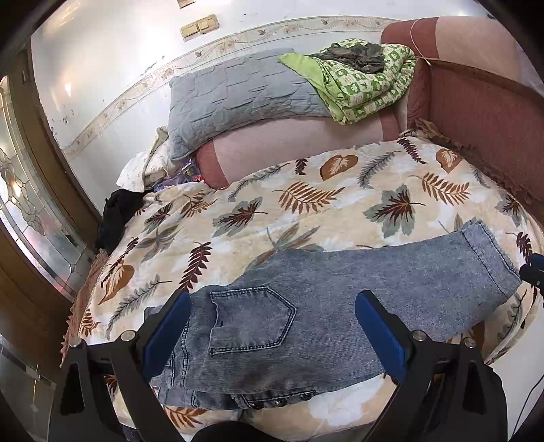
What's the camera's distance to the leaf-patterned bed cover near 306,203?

50.0 cm

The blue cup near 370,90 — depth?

not in the image

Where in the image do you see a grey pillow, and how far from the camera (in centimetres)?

245,99, 59.0 cm

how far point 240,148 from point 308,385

70.8 cm

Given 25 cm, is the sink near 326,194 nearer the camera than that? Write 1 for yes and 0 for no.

no sink in this image

